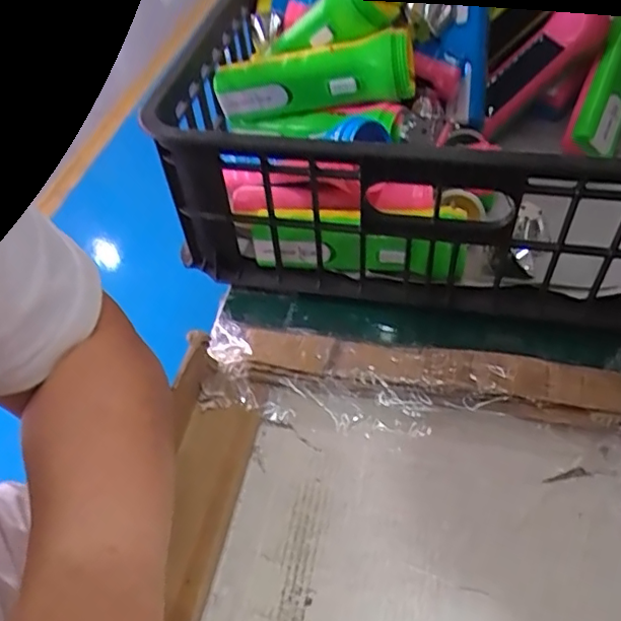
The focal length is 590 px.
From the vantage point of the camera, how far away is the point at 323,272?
1.471ft

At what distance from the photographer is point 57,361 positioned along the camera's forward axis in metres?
0.30

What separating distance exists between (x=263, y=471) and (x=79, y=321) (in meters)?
0.14

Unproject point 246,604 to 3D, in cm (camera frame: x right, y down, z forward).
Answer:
(-3.4, 15.6, 31.5)

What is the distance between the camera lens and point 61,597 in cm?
20.1

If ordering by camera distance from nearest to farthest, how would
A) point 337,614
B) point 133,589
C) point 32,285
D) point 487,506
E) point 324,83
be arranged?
point 133,589 → point 32,285 → point 337,614 → point 487,506 → point 324,83

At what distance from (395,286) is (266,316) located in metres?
0.10

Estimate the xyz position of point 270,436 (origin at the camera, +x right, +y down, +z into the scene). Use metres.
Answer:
(-0.026, 0.081, 0.379)

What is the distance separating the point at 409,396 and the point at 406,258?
0.10 m

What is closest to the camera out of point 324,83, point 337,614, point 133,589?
point 133,589

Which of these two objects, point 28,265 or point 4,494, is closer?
point 28,265

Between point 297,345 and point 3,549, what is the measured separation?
0.22m

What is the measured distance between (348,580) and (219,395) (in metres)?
0.14

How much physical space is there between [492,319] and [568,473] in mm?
117

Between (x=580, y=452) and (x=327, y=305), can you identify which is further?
(x=327, y=305)

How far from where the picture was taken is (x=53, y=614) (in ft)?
0.64

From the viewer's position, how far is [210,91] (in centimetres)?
49.2

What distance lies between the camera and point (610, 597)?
1.000ft

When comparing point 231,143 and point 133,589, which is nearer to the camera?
point 133,589

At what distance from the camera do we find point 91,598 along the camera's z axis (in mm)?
204

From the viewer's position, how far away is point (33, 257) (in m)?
0.28

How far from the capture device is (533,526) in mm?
331

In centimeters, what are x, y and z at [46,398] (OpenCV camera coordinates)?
(-13.0, 4.3, 29.2)
